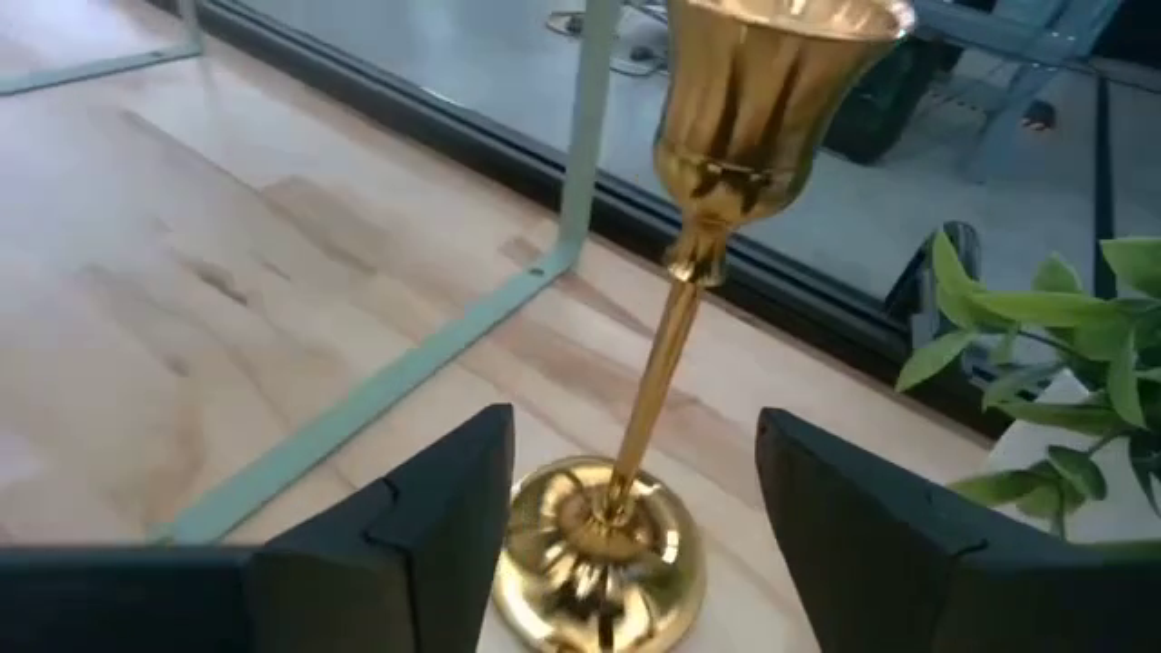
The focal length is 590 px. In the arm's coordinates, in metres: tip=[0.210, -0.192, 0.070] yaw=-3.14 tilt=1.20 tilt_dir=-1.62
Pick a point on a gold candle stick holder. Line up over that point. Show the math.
Gold candle stick holder: pixel (599, 590)
Spot straight below the gripper: (586, 612)
Gap right in the image ≈ 0.003 m
Gap up in the image ≈ 0.005 m
Image right, in the arm's axes = (cos(yaw), sin(yaw)) = (cos(-3.14), sin(-3.14)) = (-1.000, -0.002)
Image up, in the arm's axes = (-sin(yaw), cos(yaw)) = (0.002, -1.000)
Move = gap right × image right + gap up × image up = 0.003 × (-1.000, -0.002) + 0.005 × (0.002, -1.000) = (-0.003, -0.005) m
New position = tip + move = (0.210, -0.192) + (-0.003, -0.005) = (0.207, -0.197) m
Distance to move = √((-0.003)² + (-0.005)²) = 0.006 m
Already lined up (within 0.02 m)? 0.006 < 0.02, so yes
